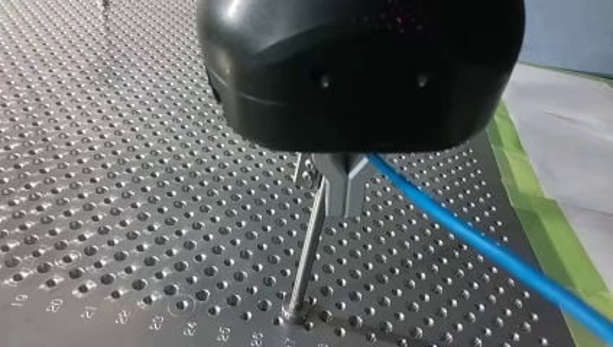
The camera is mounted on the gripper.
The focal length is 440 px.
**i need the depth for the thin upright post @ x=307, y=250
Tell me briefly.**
The distance from the camera to the thin upright post @ x=307, y=250 is 246 mm.

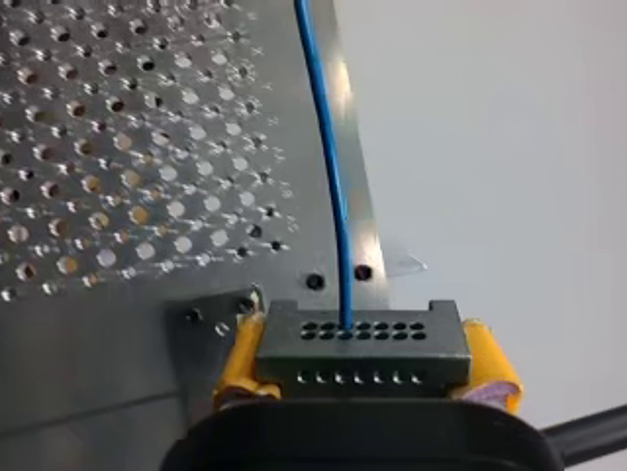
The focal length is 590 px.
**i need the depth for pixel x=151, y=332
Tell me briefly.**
The distance from the camera to pixel x=151, y=332 is 330 mm.

